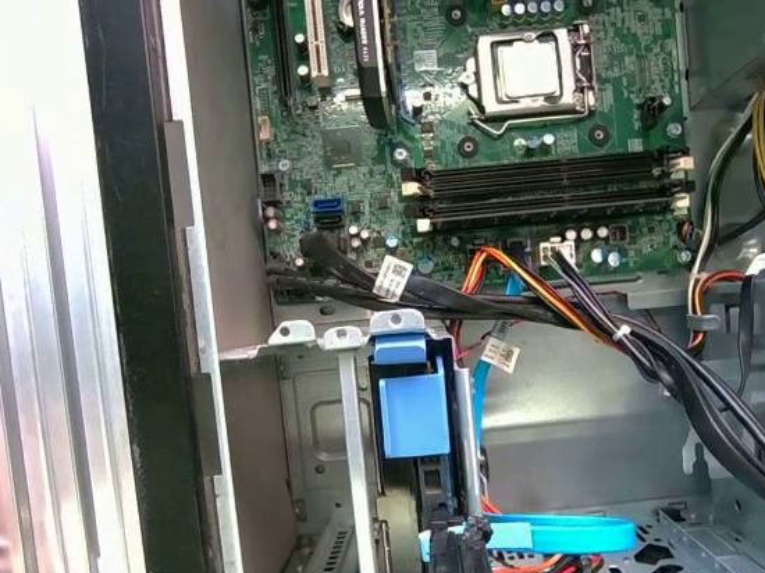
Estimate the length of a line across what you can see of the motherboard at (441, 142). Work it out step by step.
Real size: about 24.5 cm
Edges: (259, 142), (686, 142)
Apparent size = 686 - 259 = 427 px
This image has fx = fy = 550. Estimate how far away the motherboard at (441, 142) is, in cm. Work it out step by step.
Distance from the camera = focal length * real size / apparent size = 550 * 24.5 / 427 = 31.6 cm
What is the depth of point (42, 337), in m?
0.34
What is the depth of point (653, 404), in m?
0.34
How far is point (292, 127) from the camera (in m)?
0.31
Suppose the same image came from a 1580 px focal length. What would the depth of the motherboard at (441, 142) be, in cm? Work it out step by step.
Distance from the camera = focal length * real size / apparent size = 1580 * 24.5 / 427 = 90.7 cm
